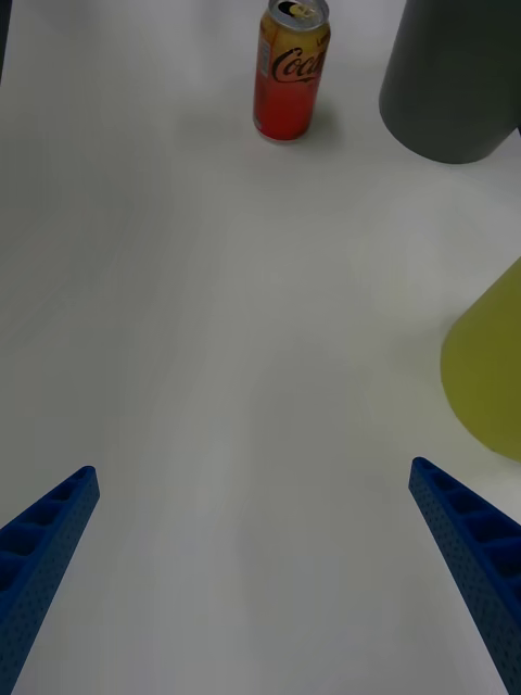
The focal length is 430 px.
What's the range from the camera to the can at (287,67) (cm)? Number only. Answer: 37.2
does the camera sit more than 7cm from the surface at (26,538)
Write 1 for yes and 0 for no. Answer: 1
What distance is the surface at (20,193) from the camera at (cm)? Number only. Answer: 38.8
